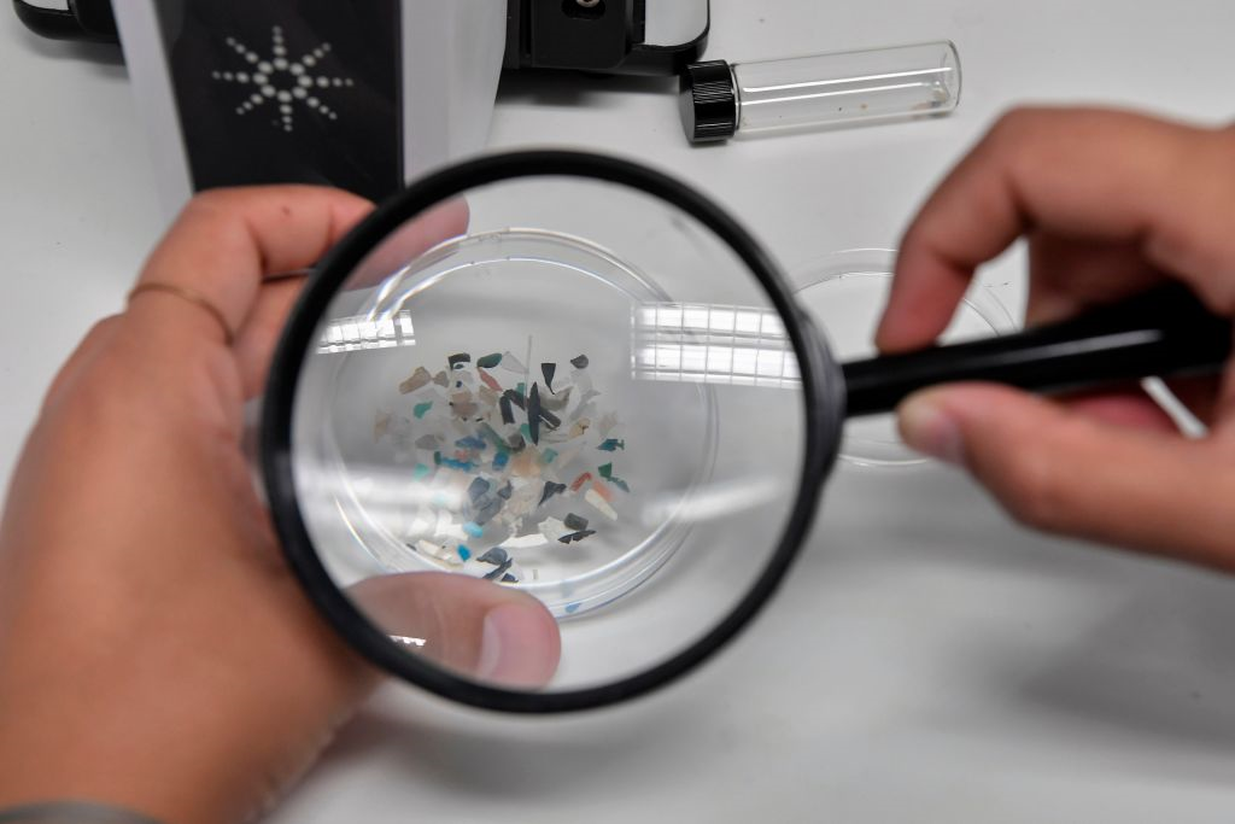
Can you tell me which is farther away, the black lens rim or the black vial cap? the black vial cap
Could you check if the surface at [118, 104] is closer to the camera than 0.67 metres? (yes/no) yes
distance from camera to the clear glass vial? 0.382 metres
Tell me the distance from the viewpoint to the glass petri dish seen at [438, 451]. 0.336 metres
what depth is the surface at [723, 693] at 0.321 metres
